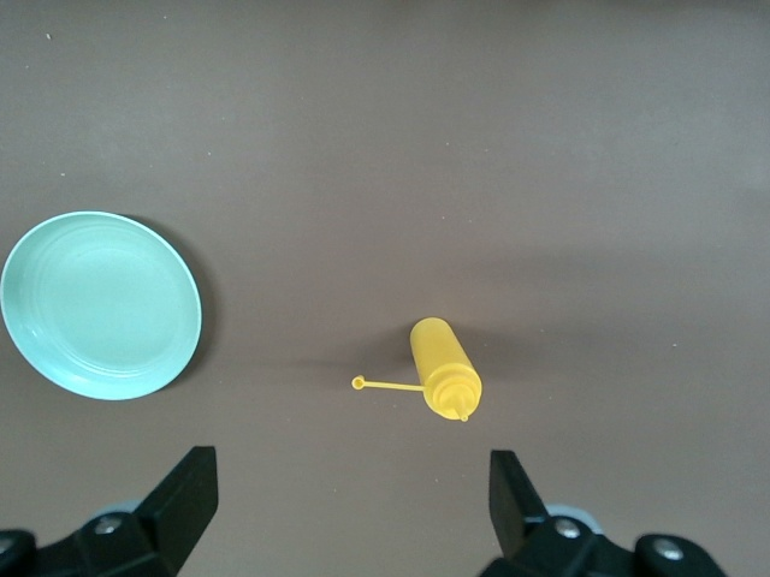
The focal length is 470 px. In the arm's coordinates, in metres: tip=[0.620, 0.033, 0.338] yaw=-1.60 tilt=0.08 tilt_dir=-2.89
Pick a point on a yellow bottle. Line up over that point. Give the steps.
Yellow bottle: pixel (450, 384)
Where the gripper would land: (367, 285)
Offset right in the image: about 0.066 m
Offset up in the image: about -0.053 m
Image right, in the arm's axes = (cos(yaw), sin(yaw)) = (cos(-1.60), sin(-1.60)) = (-0.029, -1.000)
Image up, in the arm's axes = (-sin(yaw), cos(yaw)) = (1.000, -0.029)
Move = offset right * image right + offset up * image up = 0.066 * (-0.029, -1.000) + (-0.053) * (1.000, -0.029) = (-0.055, -0.064) m
Goal = tip + move = (0.620, 0.033) + (-0.055, -0.064) = (0.565, -0.031) m
Distance to move = sqrt((-0.055)^2 + (-0.064)^2) = 0.084 m
Lined up to begin with (within 0.02 m)? 0.084 >= 0.02, so no
